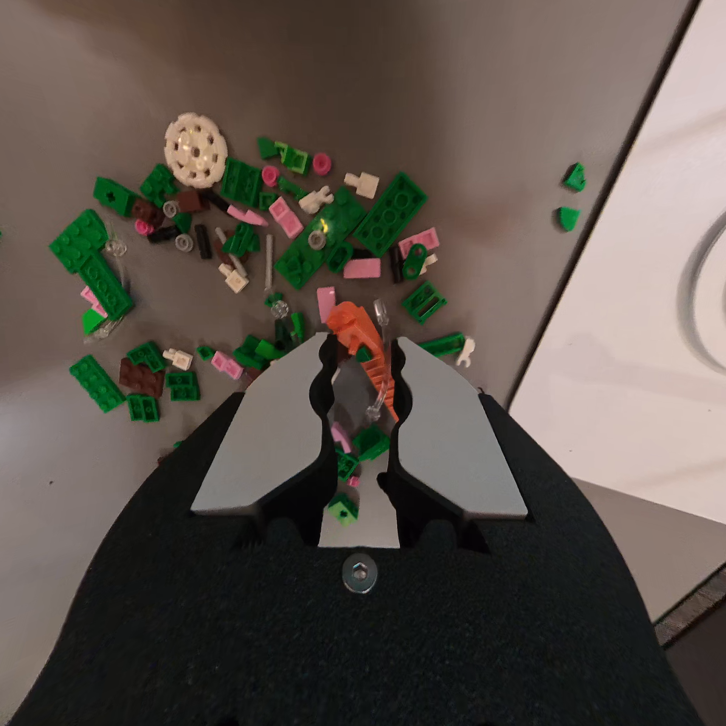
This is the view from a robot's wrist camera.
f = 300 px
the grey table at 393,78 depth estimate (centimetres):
12.1
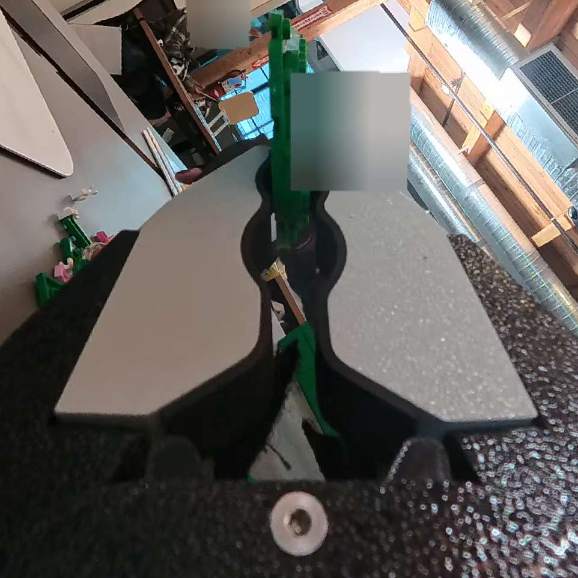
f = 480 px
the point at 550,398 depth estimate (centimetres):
7.0
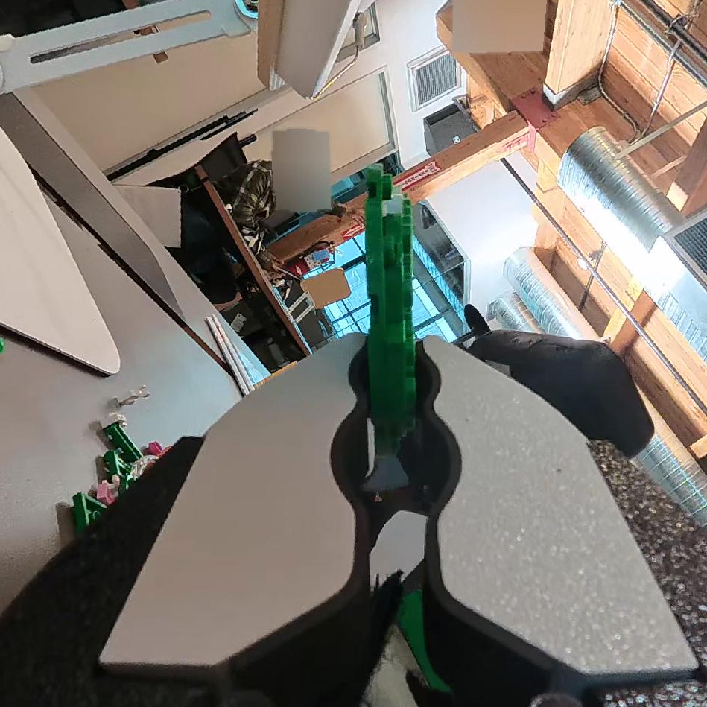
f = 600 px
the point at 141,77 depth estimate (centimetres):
421.0
